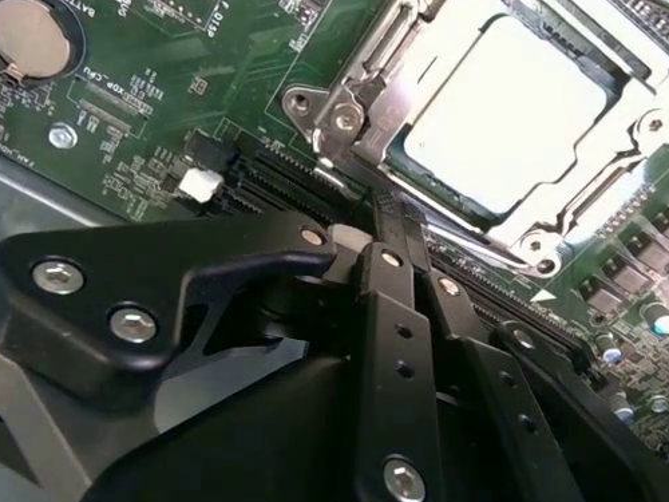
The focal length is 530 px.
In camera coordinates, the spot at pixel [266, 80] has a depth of 14.4 cm.
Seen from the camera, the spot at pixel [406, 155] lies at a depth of 14.8 cm.
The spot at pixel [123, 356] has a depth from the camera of 6.6 cm.
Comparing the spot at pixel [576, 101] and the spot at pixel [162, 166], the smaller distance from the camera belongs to the spot at pixel [576, 101].
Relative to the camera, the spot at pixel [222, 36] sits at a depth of 13.9 cm.
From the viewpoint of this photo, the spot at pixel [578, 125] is 13.9 cm away.
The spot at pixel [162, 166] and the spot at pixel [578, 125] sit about 11.8 cm from each other.
